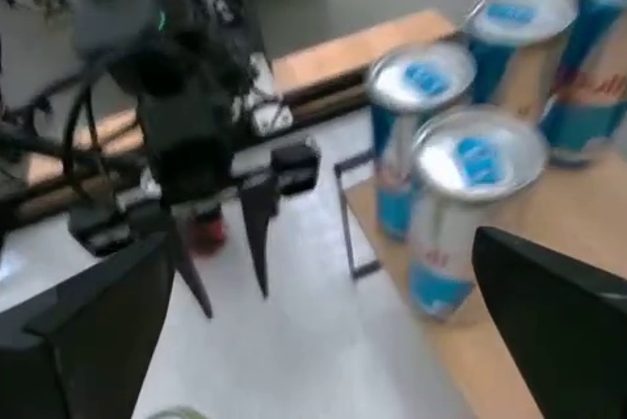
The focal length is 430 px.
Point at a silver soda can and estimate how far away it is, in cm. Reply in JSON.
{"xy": [518, 21], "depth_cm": 23.4}
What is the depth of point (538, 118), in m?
0.267
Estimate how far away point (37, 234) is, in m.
0.616
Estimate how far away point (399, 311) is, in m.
0.437
